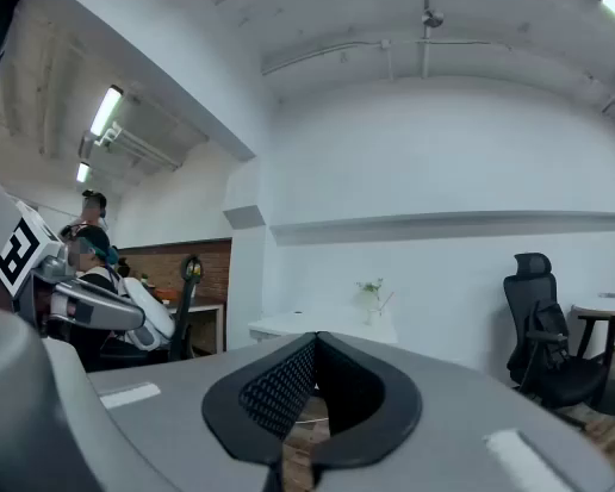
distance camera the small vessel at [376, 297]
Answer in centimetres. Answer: 124.3
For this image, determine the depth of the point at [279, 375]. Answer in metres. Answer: 0.062
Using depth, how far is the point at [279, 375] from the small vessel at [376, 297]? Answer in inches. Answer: 52.3
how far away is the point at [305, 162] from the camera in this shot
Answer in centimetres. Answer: 153.3
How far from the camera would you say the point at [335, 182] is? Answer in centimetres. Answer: 137.8
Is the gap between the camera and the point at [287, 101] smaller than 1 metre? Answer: nope
